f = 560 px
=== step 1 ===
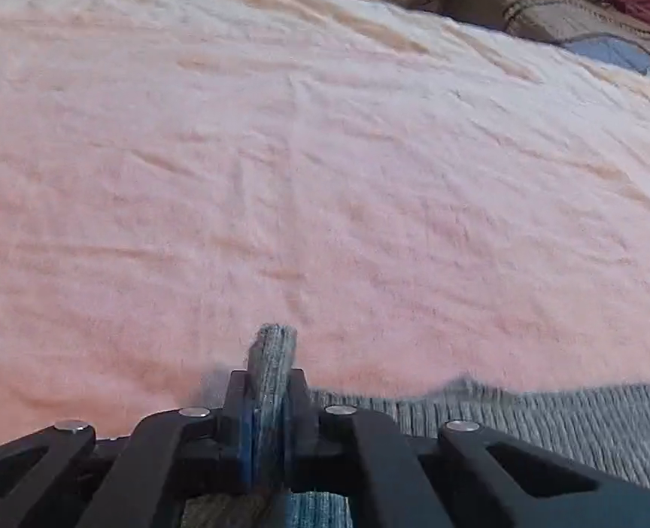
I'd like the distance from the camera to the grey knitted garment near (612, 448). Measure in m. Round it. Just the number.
0.17

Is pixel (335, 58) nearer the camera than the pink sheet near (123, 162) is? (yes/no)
no

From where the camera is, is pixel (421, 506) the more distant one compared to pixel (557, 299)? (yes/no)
no

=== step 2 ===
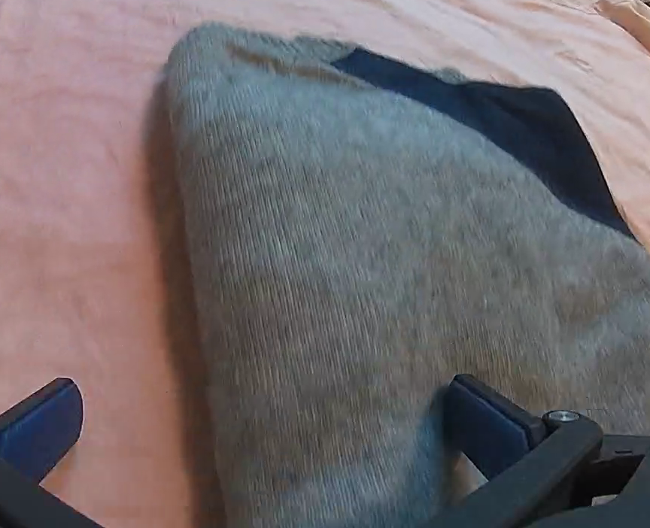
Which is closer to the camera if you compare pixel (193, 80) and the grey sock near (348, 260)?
grey sock near (348, 260)

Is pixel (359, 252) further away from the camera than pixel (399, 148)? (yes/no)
no

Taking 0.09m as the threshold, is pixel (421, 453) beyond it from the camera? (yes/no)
yes

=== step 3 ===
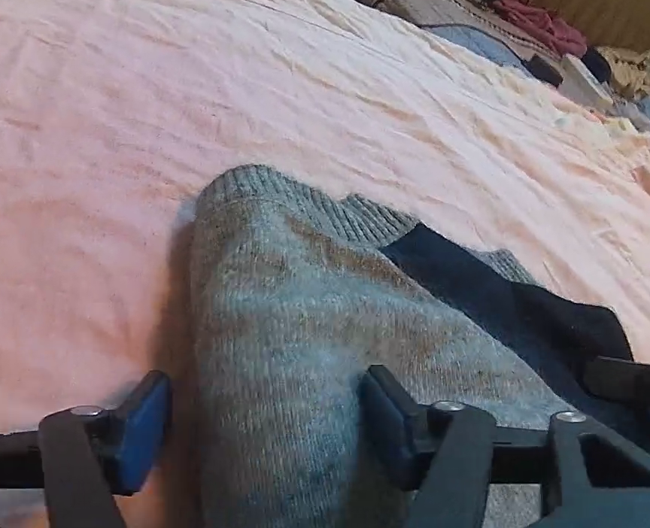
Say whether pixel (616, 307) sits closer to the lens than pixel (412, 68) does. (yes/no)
yes

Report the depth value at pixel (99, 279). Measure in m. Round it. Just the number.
0.17

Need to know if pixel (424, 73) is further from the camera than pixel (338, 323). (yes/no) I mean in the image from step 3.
yes

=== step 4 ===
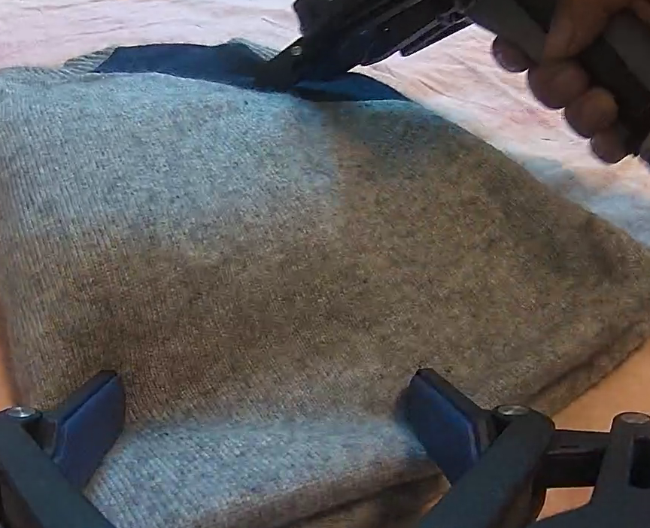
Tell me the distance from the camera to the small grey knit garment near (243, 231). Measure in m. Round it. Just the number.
0.16

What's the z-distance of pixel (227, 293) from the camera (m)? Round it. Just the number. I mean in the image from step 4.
0.15

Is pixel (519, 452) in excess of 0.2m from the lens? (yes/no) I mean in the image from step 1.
no

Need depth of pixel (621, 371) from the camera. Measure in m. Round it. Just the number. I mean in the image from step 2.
0.16

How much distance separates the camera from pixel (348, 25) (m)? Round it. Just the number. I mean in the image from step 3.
0.47

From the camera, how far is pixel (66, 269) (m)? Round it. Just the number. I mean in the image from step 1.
0.18

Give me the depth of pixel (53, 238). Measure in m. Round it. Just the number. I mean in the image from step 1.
0.19

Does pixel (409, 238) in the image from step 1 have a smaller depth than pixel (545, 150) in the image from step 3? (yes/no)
yes

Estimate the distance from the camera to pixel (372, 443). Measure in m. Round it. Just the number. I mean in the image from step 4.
0.13

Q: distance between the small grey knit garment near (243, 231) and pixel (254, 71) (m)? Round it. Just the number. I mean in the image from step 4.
0.13

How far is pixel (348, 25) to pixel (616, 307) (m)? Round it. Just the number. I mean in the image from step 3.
0.32

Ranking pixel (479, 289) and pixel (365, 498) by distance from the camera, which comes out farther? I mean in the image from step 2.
pixel (479, 289)

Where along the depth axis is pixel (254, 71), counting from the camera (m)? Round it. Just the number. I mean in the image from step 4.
0.26

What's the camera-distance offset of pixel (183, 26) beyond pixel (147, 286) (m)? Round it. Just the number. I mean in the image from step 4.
0.25

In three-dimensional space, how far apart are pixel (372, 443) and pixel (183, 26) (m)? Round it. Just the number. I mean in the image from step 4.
0.36

